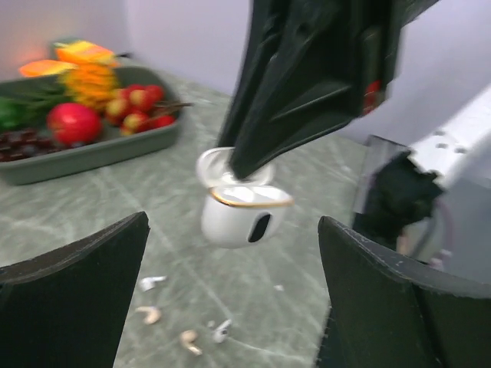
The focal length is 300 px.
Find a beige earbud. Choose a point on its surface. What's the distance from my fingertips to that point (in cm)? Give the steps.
Where the fingertips would meet: pixel (232, 221), depth ≈ 14.9 cm
Beige earbud: pixel (188, 336), depth ≈ 35.5 cm
Ahead = object depth - fingertip depth = 35.5 - 14.9 = 20.6 cm
Right of the fingertips ≈ -6.1 cm
Down from the fingertips ≈ 16.2 cm
Total distance = sqrt(ahead^2 + right^2 + down^2) = sqrt(20.6^2 + (-6.1)^2 + 16.2^2) = 26.9 cm
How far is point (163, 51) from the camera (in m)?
0.822
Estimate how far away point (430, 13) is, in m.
0.532
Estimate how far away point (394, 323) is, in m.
0.073
